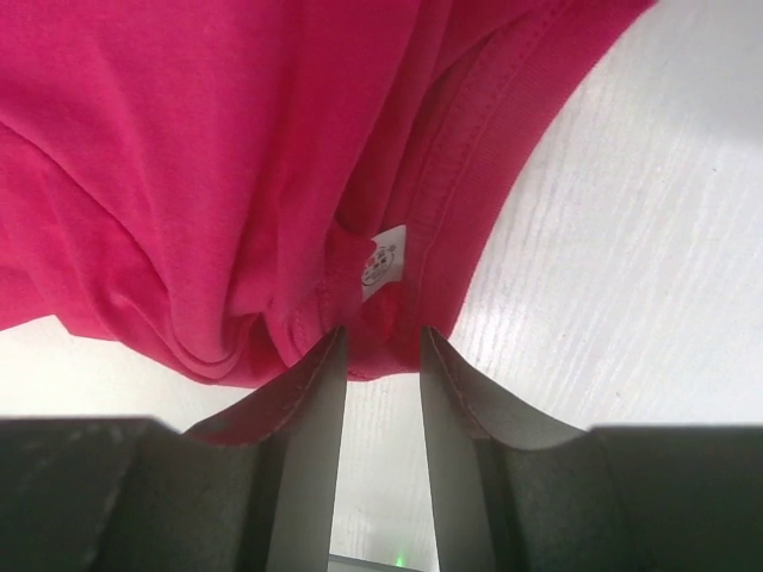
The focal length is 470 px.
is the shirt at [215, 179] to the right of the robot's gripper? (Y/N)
N
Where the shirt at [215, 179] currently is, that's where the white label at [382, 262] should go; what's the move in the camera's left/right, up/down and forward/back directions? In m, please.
left: 0.04 / up: 0.02 / back: 0.03
